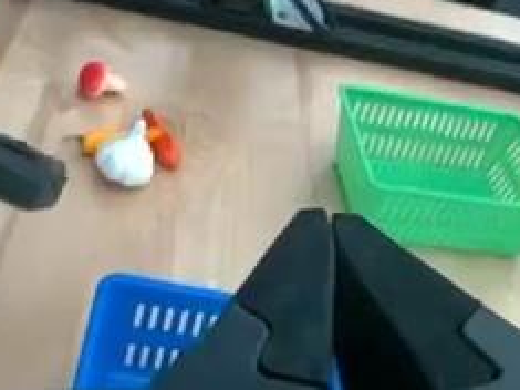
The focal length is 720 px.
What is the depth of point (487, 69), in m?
0.692
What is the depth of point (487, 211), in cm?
46.1
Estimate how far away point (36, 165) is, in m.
0.280
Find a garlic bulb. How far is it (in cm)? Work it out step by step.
Location: (127, 156)
Opposite edges: (96, 165), (151, 150)
Apparent size = √((151 − 96)² + (165 − 150)²) = 57 px
Actual size ≈ 3.6 cm
Depth = focal length × actual size ÷ apparent size = 720 × 3.6 ÷ 57 = 45.5 cm
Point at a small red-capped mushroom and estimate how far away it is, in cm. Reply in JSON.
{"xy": [102, 83], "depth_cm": 51.4}
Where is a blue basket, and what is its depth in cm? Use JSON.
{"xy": [151, 315], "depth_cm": 33.7}
